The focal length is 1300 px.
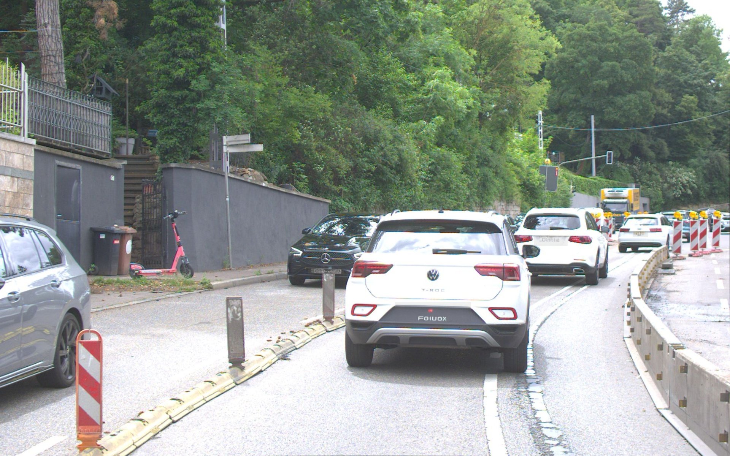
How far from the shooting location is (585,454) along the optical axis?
28.1 feet

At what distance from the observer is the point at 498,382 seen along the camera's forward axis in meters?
12.1

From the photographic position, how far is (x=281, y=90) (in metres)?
34.4

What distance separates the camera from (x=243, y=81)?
1136 inches

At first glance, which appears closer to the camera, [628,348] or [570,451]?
[570,451]

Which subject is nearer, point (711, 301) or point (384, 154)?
point (711, 301)

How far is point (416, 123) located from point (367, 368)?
3294 centimetres

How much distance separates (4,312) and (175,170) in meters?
19.8

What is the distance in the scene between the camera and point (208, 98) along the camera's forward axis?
93.8ft

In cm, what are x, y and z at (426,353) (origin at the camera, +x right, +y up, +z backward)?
(58, -118, -1183)

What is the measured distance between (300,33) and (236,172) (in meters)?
14.6

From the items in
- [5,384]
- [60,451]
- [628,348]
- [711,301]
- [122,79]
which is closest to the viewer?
[60,451]

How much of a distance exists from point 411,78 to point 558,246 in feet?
76.9

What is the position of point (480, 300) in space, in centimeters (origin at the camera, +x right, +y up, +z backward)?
(105, -68, -1160)

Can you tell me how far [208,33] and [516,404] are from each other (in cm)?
1935

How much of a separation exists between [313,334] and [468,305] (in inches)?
156

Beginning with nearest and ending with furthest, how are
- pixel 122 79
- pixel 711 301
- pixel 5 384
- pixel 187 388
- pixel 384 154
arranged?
pixel 5 384 → pixel 187 388 → pixel 711 301 → pixel 122 79 → pixel 384 154

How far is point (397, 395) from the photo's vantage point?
36.4 feet

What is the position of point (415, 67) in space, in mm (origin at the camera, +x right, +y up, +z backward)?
(2291, 6717, -56597)

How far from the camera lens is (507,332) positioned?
11584 mm

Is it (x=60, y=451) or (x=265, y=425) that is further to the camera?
(x=265, y=425)

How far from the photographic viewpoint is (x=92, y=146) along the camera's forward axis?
2460cm

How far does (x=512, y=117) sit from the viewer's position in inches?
2631
